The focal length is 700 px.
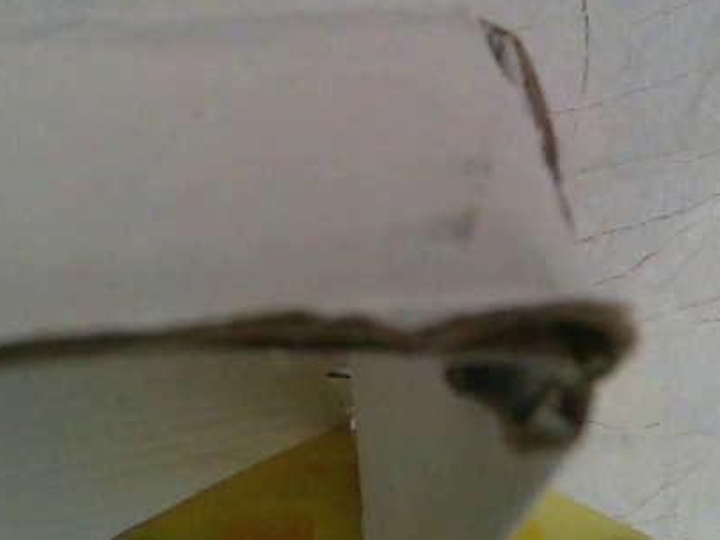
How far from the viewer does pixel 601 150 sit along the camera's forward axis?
0.455ft

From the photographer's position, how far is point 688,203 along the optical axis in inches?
5.78

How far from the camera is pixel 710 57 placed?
0.14 meters

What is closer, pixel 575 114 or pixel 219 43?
pixel 219 43

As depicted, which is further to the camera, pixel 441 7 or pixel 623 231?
pixel 623 231

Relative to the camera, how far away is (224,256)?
10.5 cm

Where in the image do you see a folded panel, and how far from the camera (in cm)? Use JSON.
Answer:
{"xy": [162, 173], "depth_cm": 10.6}

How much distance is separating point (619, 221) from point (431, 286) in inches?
2.10

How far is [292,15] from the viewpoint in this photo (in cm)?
11.7

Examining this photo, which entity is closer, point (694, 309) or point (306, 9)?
point (306, 9)

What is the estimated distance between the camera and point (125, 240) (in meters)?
0.10

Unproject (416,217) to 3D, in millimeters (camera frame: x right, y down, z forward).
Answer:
(9, -9, 113)

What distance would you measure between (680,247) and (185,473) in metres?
0.11

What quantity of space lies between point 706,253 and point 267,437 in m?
0.10

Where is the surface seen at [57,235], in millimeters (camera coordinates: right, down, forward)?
(-45, -5, 103)

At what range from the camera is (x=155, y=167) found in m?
0.11

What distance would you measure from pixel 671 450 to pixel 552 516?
0.334 ft

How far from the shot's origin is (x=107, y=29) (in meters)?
0.11
